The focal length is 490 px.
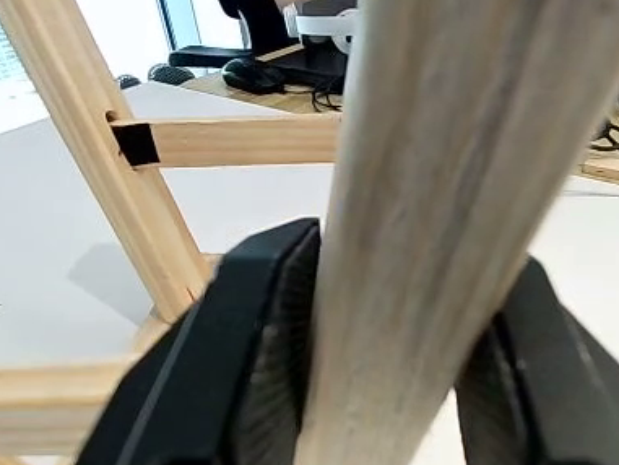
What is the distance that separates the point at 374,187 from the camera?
2.25 inches

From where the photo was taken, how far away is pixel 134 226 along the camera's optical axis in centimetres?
26.8

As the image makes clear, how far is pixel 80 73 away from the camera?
0.234 metres

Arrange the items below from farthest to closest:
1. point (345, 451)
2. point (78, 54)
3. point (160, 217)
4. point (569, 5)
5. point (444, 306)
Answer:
point (160, 217), point (78, 54), point (345, 451), point (444, 306), point (569, 5)

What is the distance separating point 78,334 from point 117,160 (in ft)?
0.438

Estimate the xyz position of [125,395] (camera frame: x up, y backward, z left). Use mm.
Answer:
(-19, -62, 21)

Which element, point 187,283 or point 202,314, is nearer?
point 202,314

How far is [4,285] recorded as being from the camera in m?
0.370

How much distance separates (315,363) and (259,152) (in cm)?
17.8

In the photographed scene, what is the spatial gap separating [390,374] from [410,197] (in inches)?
1.18

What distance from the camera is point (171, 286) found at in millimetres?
292

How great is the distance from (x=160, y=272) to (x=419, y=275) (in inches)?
9.56

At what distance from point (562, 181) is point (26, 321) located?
354 mm

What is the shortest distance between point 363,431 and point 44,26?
21.7 cm

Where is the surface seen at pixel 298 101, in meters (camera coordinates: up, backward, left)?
(0.185, -0.694, 0.015)

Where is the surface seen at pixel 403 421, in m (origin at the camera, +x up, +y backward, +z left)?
(-0.030, -0.080, -0.015)

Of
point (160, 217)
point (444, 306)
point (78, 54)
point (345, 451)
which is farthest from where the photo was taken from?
point (160, 217)

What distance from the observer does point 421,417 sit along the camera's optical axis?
7.9cm

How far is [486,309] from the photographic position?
0.064 metres

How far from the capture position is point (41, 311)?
345mm

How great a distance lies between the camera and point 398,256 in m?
0.061

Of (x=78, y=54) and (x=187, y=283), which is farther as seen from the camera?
(x=187, y=283)

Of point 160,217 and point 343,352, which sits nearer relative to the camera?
point 343,352
